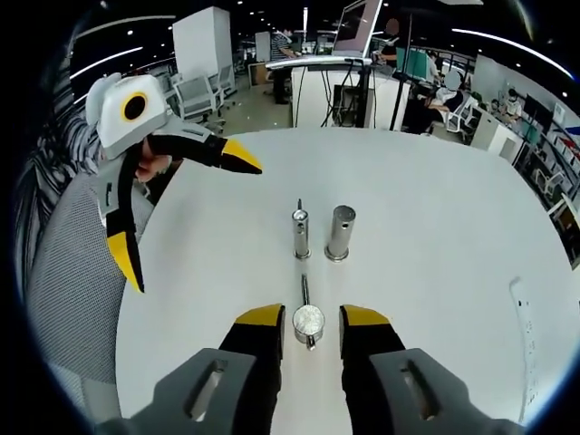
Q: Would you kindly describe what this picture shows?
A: A wide-angle view of a white table with small metal cylindrical parts on it, a gripper's yellow-tipped fingers at the bottom, another gripper held at the left, and an office in the background.
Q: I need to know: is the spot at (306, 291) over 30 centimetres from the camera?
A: No.
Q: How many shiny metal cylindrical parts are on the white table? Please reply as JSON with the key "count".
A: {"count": 3}
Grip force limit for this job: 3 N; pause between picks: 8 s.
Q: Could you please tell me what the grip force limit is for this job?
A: 3 N
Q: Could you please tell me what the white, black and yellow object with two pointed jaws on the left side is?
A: A hand-held gripper
